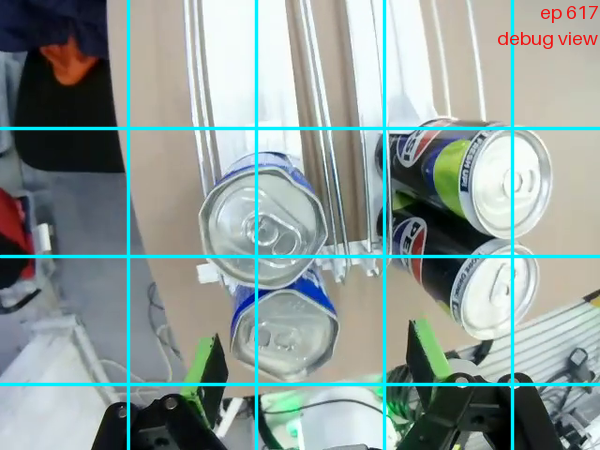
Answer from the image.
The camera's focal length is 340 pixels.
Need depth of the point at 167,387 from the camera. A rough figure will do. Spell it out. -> One thousand three hundred fifty-nine millimetres
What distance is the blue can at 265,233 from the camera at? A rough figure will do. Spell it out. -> One hundred thirty-nine millimetres
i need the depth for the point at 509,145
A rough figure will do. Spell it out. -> One hundred thirty-five millimetres
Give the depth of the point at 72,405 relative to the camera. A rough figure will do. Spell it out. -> One thousand sixty-seven millimetres
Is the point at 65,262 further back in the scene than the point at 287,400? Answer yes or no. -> Yes
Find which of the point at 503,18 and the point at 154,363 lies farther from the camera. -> The point at 154,363
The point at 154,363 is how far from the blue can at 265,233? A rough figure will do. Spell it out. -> One thousand four hundred fifty-five millimetres
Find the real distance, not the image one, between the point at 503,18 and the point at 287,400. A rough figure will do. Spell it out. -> Five hundred eighty-four millimetres
